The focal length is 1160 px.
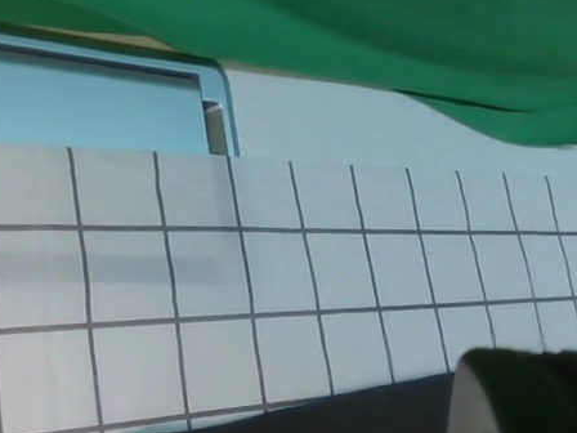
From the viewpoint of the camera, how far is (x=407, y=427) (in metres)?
0.580

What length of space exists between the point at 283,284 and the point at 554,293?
236mm

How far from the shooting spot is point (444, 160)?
2.218 feet

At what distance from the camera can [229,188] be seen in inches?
21.22

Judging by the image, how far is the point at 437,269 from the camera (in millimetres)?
646

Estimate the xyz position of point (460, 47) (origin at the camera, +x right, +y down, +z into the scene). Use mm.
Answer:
(87, -87, 613)

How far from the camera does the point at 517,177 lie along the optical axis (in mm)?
727

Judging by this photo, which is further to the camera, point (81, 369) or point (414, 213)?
point (414, 213)

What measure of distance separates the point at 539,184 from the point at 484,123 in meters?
0.059

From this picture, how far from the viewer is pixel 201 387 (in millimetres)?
498

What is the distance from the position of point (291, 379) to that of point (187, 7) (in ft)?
0.589

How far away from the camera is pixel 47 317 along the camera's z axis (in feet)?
1.462

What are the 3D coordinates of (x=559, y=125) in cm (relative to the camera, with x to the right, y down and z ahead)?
(17.0, -5.9, 77.5)

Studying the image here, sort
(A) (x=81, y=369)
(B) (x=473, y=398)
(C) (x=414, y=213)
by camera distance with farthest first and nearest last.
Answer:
(C) (x=414, y=213)
(A) (x=81, y=369)
(B) (x=473, y=398)

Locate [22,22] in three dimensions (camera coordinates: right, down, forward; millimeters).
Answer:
(-106, -78, 456)

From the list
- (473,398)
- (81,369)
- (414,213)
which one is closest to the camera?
(473,398)

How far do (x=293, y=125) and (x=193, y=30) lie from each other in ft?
0.362

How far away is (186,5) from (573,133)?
388 millimetres

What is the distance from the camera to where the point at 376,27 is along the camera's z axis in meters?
0.558

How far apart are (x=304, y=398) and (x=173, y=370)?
0.265 feet

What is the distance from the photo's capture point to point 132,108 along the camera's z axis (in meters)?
0.502
